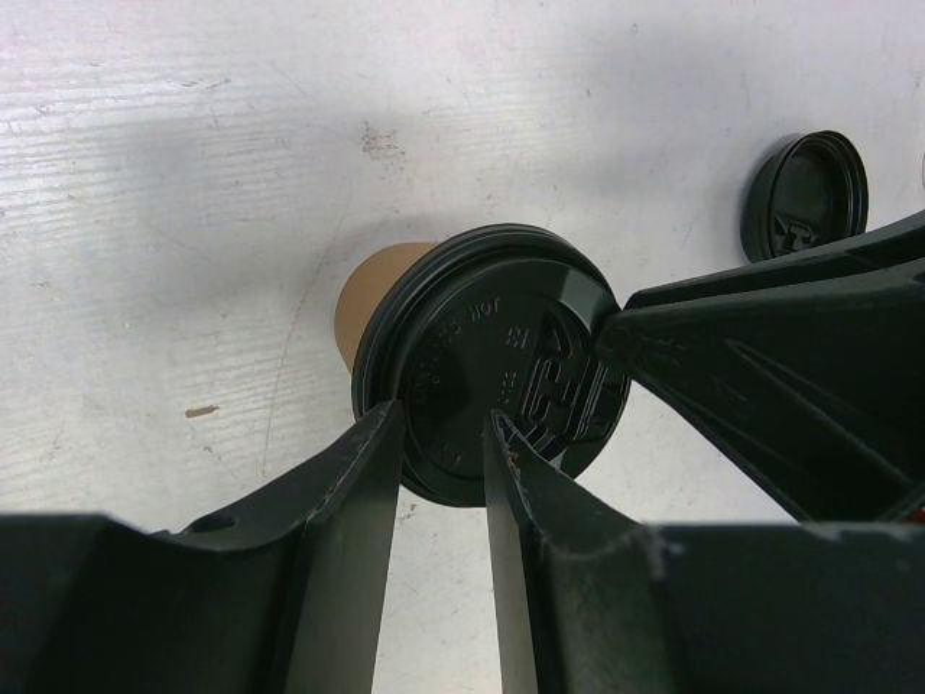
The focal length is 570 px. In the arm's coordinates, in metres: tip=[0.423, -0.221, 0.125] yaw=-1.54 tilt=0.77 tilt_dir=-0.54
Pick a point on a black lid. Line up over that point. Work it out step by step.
Black lid: pixel (483, 328)
Spot straight below the gripper: (426, 408)
Offset right in the image ~ 0.016 m
Offset up in the image ~ 0.022 m
Image right, in the arm's axes = (cos(yaw), sin(yaw)) = (cos(-1.54), sin(-1.54)) = (0.031, -1.000)
Image up, in the arm's axes = (-sin(yaw), cos(yaw)) = (1.000, 0.031)
Move = offset right * image right + offset up * image up = 0.016 * (0.031, -1.000) + 0.022 * (1.000, 0.031) = (0.022, -0.015) m
Target = tip + move = (0.423, -0.221) + (0.022, -0.015) = (0.445, -0.236) m
Distance to move = sqrt(0.022**2 + (-0.015)**2) = 0.027 m
Lined up to begin with (within 0.02 m)? 0.027 >= 0.02, so no
